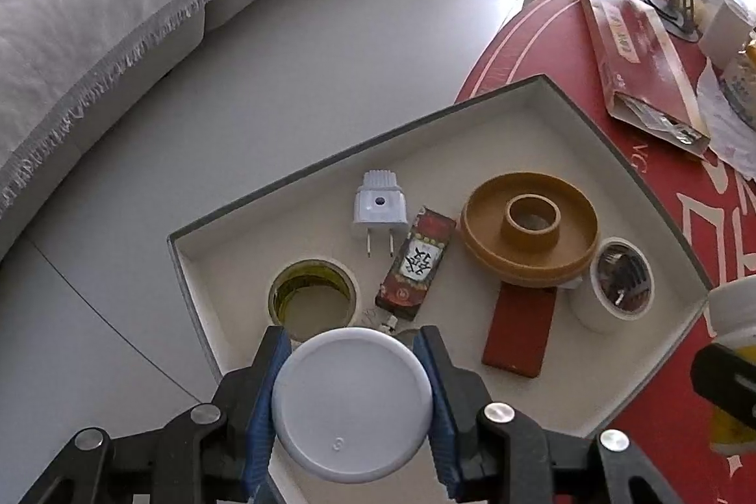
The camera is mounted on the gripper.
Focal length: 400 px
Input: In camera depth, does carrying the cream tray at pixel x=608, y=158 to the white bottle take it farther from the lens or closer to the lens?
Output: Closer
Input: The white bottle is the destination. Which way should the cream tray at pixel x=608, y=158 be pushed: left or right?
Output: Left
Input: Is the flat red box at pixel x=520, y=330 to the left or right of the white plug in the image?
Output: Right
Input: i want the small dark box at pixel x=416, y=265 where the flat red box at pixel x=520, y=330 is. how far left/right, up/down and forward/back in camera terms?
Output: Right 5.6 centimeters, down 3.5 centimeters and back 1.7 centimeters
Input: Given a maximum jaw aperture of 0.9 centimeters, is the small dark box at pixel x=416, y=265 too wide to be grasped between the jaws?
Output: Yes
